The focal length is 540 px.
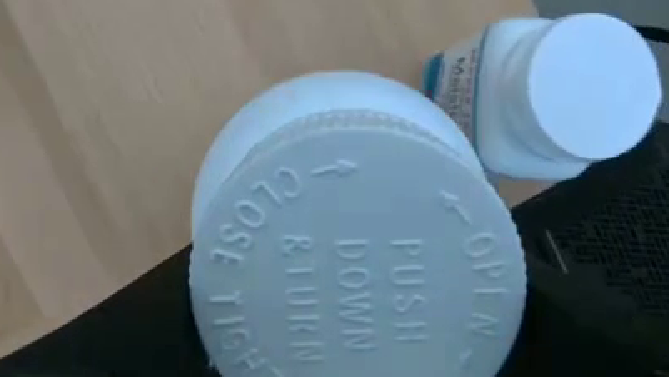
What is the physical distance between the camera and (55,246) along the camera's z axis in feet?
1.090

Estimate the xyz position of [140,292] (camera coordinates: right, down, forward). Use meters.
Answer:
(-0.029, 0.015, 0.078)

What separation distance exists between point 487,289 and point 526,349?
0.012 meters

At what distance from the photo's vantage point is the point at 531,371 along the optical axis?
85 millimetres

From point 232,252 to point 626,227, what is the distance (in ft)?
2.634

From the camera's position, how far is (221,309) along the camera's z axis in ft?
0.269

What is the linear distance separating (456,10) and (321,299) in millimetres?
179

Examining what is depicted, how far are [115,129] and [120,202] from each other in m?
0.028

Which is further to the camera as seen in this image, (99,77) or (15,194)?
(15,194)

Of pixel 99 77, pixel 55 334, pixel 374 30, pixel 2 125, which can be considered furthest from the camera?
pixel 2 125

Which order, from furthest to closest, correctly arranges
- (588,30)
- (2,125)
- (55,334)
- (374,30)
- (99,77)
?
(2,125), (374,30), (99,77), (588,30), (55,334)

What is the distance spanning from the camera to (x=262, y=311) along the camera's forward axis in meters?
0.082

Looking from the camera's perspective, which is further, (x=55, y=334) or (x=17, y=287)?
(x=17, y=287)

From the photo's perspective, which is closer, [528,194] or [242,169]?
[242,169]

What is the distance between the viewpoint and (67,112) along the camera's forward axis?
19.8cm

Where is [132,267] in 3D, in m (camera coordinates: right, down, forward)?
(-0.131, 0.051, 0.343)

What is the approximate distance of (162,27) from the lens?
0.204 m

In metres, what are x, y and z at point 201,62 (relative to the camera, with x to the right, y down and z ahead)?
(-0.053, -0.050, 0.207)

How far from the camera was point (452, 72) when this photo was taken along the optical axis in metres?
0.199

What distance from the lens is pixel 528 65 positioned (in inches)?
5.58

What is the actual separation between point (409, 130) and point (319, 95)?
0.019m

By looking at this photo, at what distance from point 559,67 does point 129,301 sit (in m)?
0.119

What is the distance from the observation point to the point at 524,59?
14.5 cm
